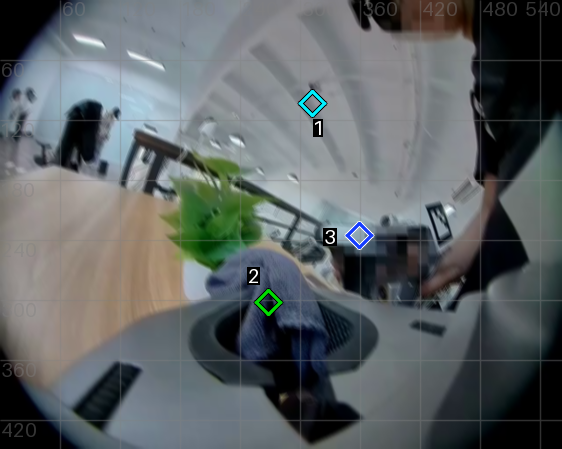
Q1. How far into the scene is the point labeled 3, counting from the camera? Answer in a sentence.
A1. Relative to the camera, the point labeled 3 sits at a depth of 106 mm.

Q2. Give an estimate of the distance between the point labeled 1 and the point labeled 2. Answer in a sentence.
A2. The segment joining the point labeled 1 and the point labeled 2 has a length of 3875 mm.

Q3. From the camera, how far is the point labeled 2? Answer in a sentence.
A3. The camera is separated from the point labeled 2 by 62 mm.

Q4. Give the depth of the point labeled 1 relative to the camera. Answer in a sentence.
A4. The point labeled 1 has a depth from the camera of 2457 mm.

